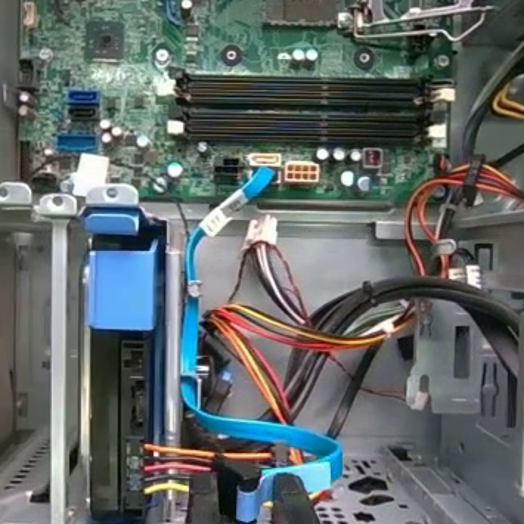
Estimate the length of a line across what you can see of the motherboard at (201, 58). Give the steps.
Physical span ≈ 24.5 cm
Edges: (21, 58), (452, 58)
Span in pixels = 452 - 21 = 431 px
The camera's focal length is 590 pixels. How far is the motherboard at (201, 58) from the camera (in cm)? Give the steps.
Depth = focal length · physical span / span in pixels = 590 · 24.5 / 431 = 33.5 cm
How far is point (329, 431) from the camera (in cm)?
33.6
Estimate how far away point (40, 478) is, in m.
0.255
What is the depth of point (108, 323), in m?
0.195
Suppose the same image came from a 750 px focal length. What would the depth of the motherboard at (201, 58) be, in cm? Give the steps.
Depth = focal length · physical span / span in pixels = 750 · 24.5 / 431 = 42.6 cm
